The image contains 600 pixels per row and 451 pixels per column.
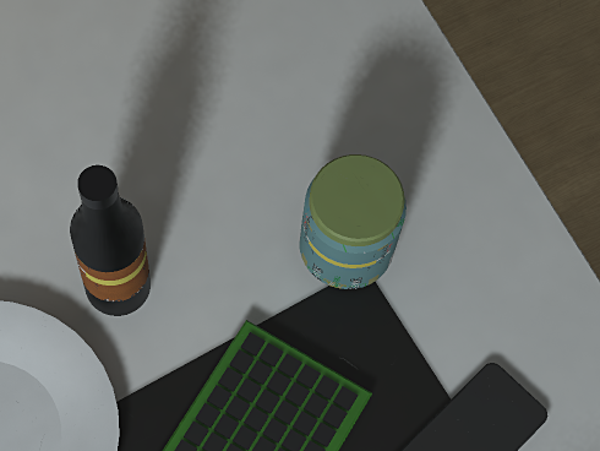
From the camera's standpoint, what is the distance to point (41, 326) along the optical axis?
126.4cm

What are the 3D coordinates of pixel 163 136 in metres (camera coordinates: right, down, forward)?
(-0.130, -0.084, 1.361)

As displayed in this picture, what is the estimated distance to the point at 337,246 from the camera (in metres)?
1.219

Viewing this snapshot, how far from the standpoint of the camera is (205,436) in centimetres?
123.7

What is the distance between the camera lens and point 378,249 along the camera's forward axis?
1.224 m

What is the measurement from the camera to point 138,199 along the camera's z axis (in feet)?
4.382

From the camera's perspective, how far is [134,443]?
4.091ft

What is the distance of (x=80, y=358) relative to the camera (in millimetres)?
1255

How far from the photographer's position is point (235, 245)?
1323mm
